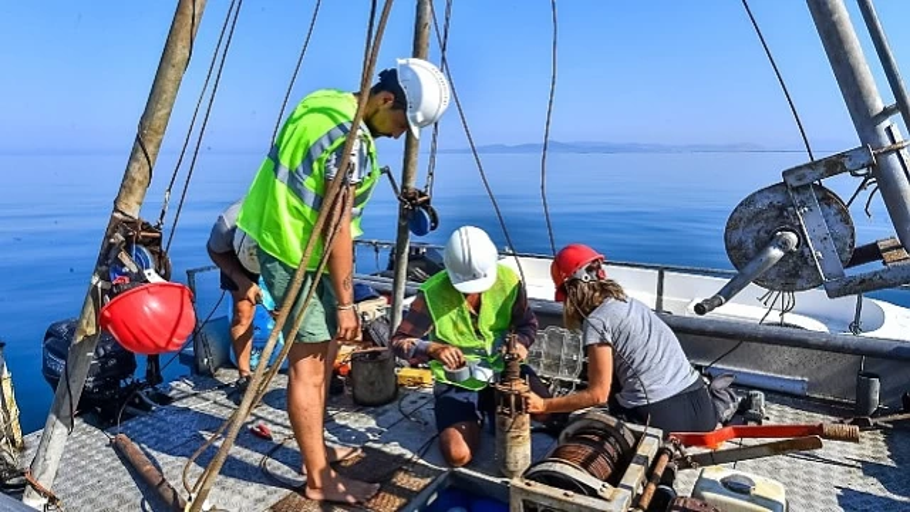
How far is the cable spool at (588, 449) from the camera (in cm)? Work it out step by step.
Edge pixels: (613, 416), (563, 490)
Actual size ≈ 28.2 cm
Size in the image = sqrt((613 - 563)^2 + (490 - 416)^2) = 89 px
Focal length ≈ 600 px
Depth = focal length * actual size / size in the image = 600 * 28.2 / 89 = 190.1 cm
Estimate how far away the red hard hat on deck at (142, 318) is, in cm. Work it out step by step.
Edge pixels: (99, 318), (196, 318)
Actual size ≈ 29.5 cm
Size in the image = 196 - 99 = 97 px
Depth = focal length * actual size / size in the image = 600 * 29.5 / 97 = 182.5 cm
